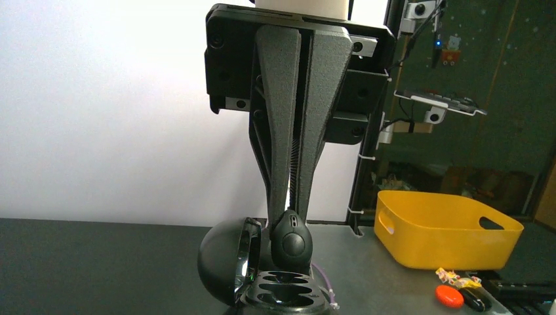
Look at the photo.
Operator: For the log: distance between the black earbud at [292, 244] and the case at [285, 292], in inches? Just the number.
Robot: 0.8
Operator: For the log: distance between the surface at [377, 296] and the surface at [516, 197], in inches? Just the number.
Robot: 130.7
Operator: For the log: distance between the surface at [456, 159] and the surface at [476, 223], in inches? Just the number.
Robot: 92.3
